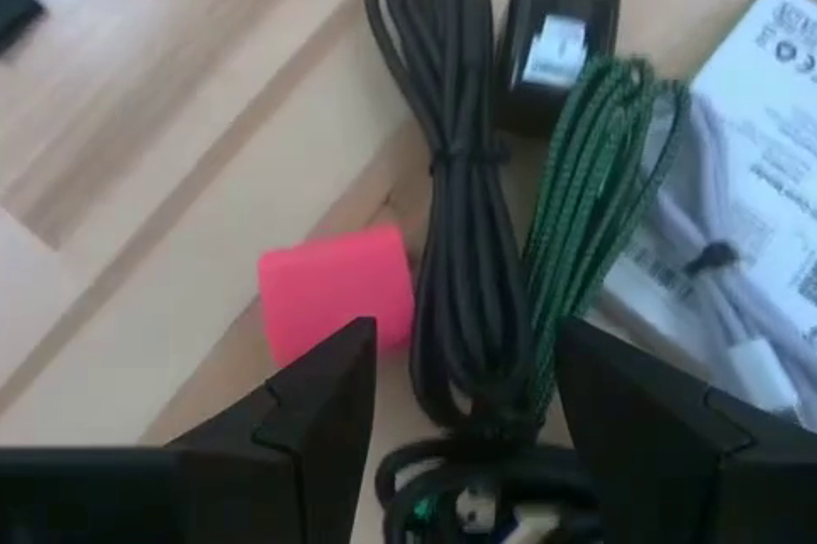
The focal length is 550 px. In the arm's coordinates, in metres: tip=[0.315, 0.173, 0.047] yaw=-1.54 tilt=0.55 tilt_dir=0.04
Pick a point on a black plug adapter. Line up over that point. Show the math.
Black plug adapter: at (553, 33)
Where the gripper would land: (462, 337)
Offset right in the image ≈ 0.028 m
Offset up in the image ≈ 0.084 m
Image right, in the arm's axes = (cos(yaw), sin(yaw)) = (cos(-1.54), sin(-1.54)) = (0.031, -1.000)
Image up, in the arm's axes = (-sin(yaw), cos(yaw)) = (1.000, 0.031)
Move = offset right × image right + offset up × image up = 0.028 × (0.031, -1.000) + 0.084 × (1.000, 0.031) = (0.085, -0.025) m
Target = tip + move = (0.315, 0.173) + (0.085, -0.025) = (0.400, 0.148) m
Length of the move = √(0.085² + (-0.025)²) = 0.089 m
Already lined up (within 0.02 m)? 0.089 ≥ 0.02, so no
